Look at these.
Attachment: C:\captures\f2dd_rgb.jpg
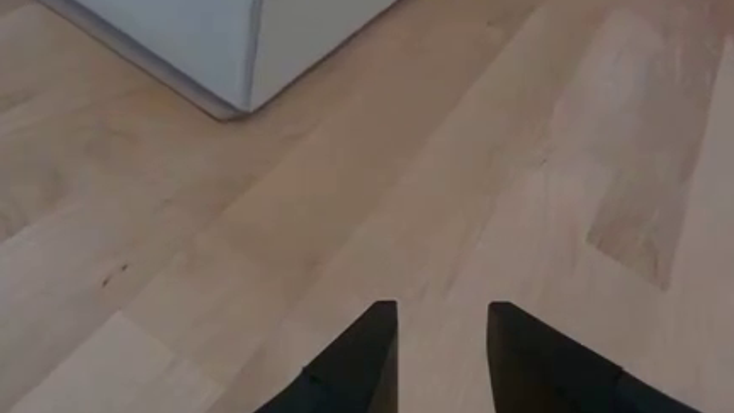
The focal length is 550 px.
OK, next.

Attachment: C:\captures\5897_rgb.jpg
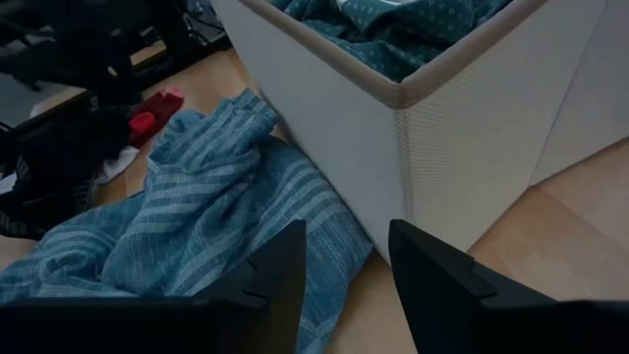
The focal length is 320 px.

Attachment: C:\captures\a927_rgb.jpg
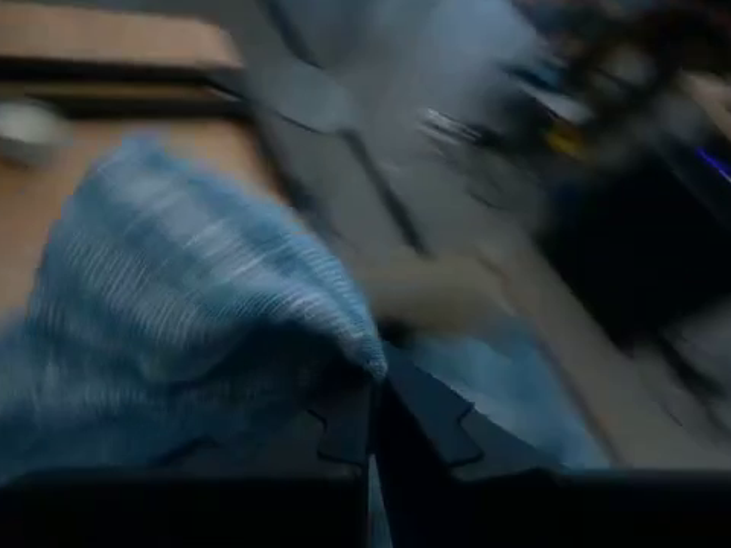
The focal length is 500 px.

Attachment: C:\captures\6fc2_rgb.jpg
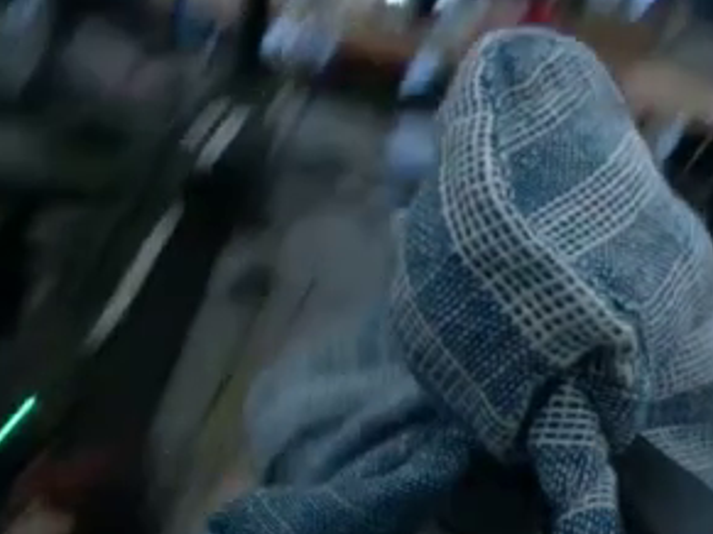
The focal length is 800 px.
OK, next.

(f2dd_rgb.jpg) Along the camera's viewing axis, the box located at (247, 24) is 20 cm out.
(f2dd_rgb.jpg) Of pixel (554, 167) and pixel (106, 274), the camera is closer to pixel (106, 274).
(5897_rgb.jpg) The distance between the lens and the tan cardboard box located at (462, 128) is 13 cm.
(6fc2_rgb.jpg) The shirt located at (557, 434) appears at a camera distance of 8 cm.
